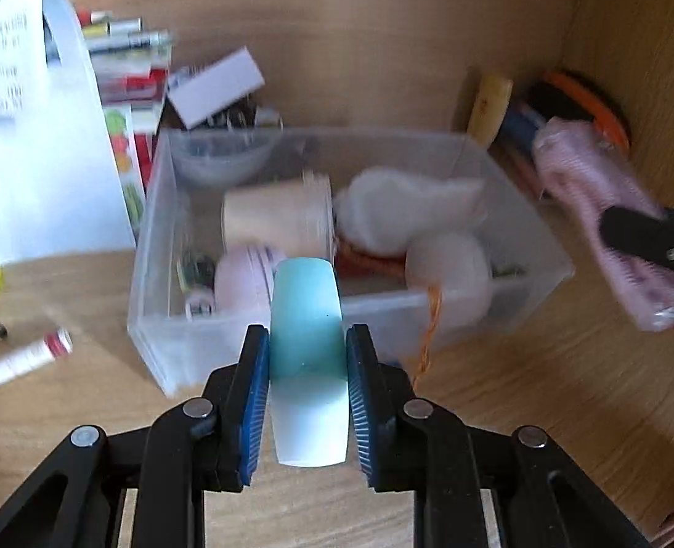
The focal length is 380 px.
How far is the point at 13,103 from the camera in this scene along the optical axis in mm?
115

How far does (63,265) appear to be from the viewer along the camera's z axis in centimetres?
23.7

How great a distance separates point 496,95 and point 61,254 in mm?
467

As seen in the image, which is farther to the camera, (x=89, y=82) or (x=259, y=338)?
(x=89, y=82)

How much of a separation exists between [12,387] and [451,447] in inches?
9.99

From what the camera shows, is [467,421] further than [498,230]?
No

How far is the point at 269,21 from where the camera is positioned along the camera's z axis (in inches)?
11.16

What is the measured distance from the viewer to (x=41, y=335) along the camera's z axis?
199 millimetres

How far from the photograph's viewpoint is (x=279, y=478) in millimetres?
180

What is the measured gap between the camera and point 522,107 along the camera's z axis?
1.315ft

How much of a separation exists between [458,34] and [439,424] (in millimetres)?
423

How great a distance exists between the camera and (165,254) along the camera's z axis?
0.685ft

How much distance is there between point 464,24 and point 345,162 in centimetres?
24.0

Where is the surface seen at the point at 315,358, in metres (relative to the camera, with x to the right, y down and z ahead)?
(-0.006, 0.026, 0.115)

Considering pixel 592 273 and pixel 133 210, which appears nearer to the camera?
pixel 133 210

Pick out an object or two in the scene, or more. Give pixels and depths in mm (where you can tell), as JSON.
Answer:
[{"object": "clear plastic bin", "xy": [162, 274]}, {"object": "white paper box", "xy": [217, 87], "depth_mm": 251}, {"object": "pink case", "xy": [241, 274], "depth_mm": 181}, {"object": "lip balm", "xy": [20, 361], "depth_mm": 171}, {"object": "cream jar", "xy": [275, 219], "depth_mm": 221}]

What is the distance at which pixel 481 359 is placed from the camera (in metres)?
0.248

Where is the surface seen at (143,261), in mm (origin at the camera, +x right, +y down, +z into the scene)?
(-91, -5, 162)
